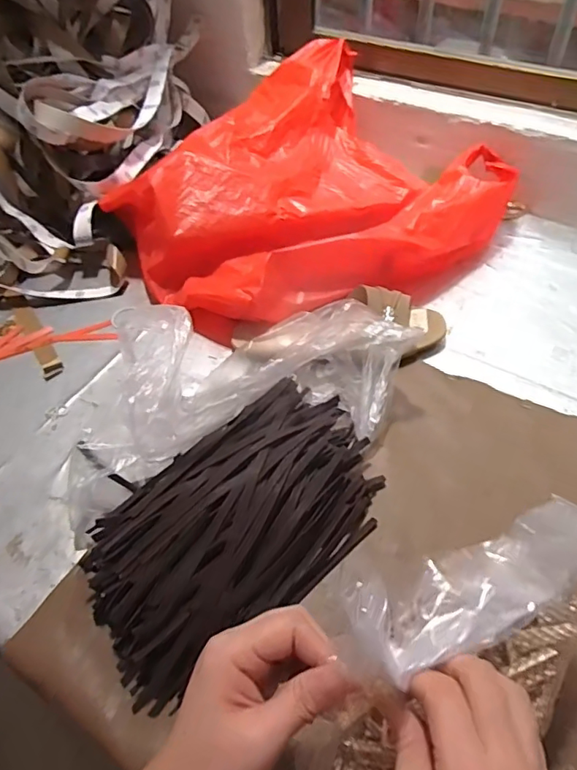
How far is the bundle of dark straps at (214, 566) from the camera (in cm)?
46.0
